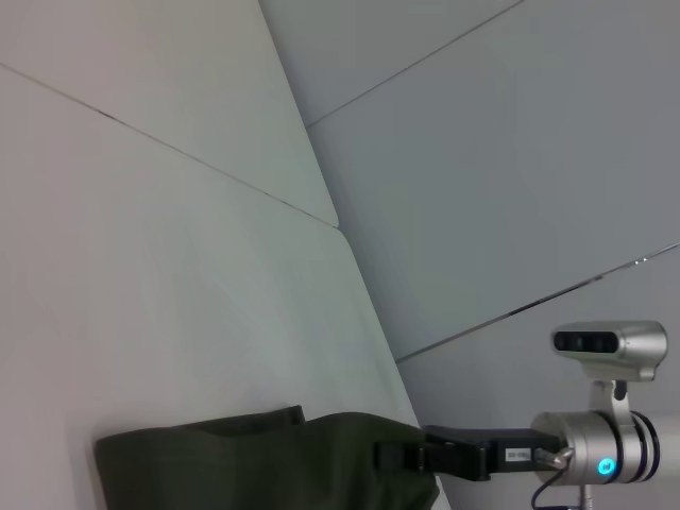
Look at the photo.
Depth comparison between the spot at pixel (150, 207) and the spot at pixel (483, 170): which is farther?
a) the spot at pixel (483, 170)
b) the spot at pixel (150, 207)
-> a
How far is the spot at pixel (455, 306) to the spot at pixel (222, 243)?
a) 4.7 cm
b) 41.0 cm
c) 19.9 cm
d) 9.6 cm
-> b
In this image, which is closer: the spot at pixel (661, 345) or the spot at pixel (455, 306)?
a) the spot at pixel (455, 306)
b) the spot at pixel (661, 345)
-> b
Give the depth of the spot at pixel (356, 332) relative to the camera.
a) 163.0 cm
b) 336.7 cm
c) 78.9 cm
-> c
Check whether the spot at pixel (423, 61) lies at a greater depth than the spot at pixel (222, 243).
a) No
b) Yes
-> b
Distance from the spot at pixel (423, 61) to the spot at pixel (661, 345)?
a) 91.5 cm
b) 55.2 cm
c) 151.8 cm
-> b
